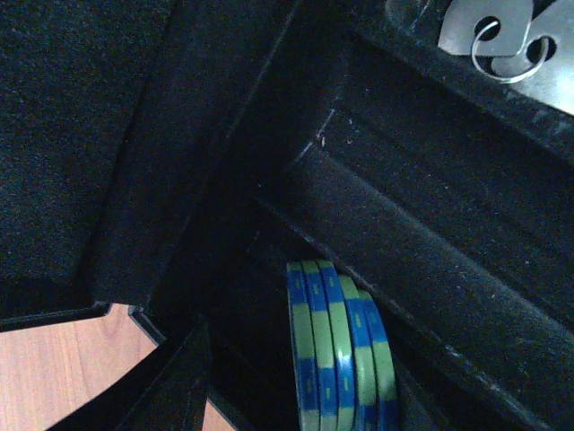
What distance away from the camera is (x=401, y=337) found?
93 mm

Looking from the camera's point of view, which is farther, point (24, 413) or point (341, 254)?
point (24, 413)

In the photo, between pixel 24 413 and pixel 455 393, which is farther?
pixel 24 413

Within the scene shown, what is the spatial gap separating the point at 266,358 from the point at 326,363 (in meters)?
0.047

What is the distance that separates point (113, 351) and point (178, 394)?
11.4cm

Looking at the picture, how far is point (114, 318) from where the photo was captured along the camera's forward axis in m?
0.159

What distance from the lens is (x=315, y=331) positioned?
77 millimetres

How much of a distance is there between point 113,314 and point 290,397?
0.310ft

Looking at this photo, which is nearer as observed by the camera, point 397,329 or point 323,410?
point 323,410

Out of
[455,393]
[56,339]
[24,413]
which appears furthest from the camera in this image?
[24,413]

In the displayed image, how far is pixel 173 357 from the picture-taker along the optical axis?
71mm

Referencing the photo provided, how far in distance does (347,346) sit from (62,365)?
0.183 metres

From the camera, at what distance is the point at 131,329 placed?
156 mm

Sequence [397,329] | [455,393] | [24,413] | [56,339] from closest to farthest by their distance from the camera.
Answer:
[455,393], [397,329], [56,339], [24,413]

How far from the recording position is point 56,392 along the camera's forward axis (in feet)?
0.645

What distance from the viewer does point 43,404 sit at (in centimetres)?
20.6

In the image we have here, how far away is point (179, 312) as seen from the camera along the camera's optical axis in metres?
0.113

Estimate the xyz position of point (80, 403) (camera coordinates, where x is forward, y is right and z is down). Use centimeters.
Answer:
(18.8, -11.0, 10.1)

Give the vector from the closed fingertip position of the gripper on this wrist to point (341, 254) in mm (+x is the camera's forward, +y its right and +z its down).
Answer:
(2, 15, -24)

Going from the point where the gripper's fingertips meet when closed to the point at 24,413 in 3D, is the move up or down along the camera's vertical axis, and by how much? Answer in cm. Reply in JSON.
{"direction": "down", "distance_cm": 8.9}

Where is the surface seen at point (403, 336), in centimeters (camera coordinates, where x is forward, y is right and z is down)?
(9.3, 3.2, 3.2)

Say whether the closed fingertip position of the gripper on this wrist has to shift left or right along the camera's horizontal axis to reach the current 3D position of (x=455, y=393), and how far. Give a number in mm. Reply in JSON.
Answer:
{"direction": "right", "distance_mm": 28}

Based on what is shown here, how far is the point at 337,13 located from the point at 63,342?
0.201 m

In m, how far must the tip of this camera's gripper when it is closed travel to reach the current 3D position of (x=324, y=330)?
0.022

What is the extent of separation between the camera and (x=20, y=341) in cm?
20.5

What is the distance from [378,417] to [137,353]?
0.399ft

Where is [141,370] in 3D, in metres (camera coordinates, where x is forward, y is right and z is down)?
(0.065, -0.027, 0.029)
